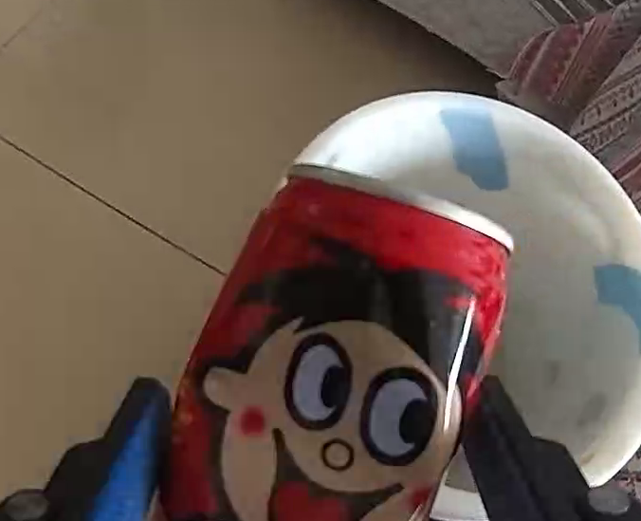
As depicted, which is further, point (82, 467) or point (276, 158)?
point (276, 158)

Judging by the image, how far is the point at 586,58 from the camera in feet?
1.550

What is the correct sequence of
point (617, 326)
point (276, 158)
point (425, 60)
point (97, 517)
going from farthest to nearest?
point (425, 60) → point (276, 158) → point (617, 326) → point (97, 517)

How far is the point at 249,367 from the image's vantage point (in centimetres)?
9.7

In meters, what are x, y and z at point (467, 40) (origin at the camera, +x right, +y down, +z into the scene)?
(0.160, -0.239, 0.591)

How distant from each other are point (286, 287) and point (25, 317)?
44.5 cm

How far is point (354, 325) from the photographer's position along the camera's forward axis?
0.093 meters

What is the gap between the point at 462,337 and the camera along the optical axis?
0.306 feet

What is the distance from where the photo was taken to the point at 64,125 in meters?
0.533

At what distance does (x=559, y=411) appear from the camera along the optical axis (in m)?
0.263

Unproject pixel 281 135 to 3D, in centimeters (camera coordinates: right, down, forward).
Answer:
(-4.0, -12.8, 58.7)

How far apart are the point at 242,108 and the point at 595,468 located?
0.494 m

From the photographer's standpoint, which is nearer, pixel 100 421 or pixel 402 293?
pixel 402 293

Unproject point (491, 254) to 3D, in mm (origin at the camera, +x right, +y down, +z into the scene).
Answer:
(29, -1, 98)

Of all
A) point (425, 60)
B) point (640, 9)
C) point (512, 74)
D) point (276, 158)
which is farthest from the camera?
point (425, 60)

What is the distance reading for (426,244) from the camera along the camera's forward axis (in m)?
0.092

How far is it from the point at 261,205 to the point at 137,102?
0.169 m

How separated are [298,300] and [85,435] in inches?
16.54

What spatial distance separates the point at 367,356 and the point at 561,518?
0.040 metres

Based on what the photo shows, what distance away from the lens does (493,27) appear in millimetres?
562

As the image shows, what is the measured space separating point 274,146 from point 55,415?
33.2cm

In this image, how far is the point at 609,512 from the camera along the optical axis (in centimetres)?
7.0

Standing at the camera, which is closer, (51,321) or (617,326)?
(617,326)
